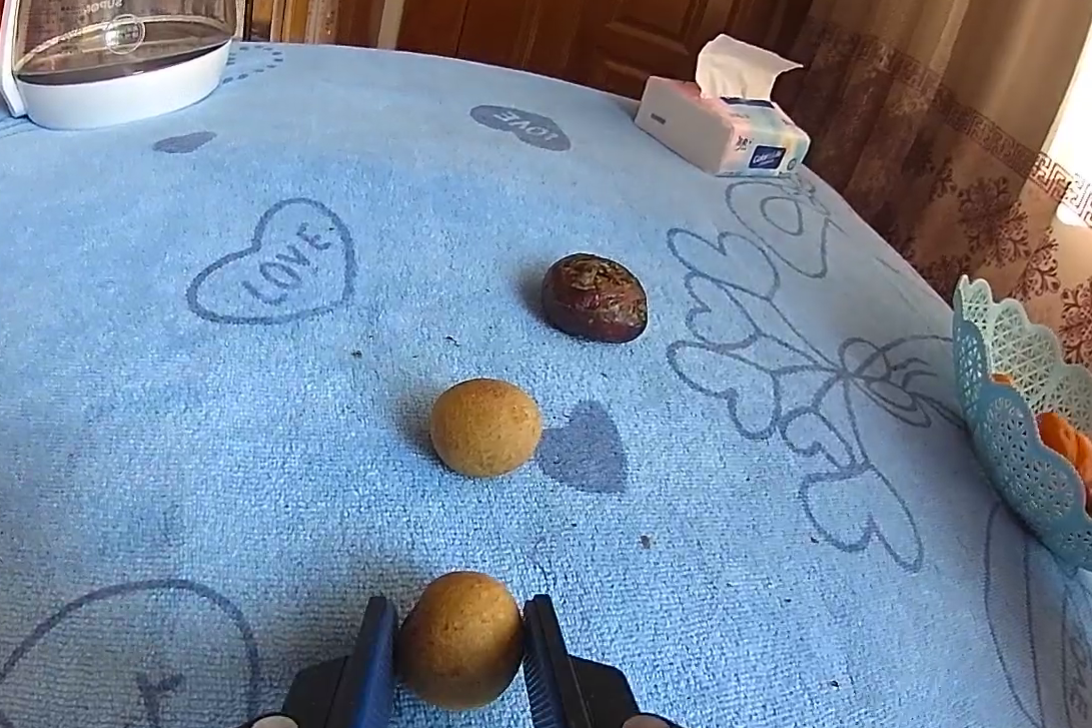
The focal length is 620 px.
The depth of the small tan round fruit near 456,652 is 11 cm.
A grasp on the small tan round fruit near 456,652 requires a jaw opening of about 2 cm.
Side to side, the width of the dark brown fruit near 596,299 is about 4 cm.
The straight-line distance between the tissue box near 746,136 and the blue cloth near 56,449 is 46 cm.
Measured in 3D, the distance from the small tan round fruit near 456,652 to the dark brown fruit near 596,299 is 14 cm.
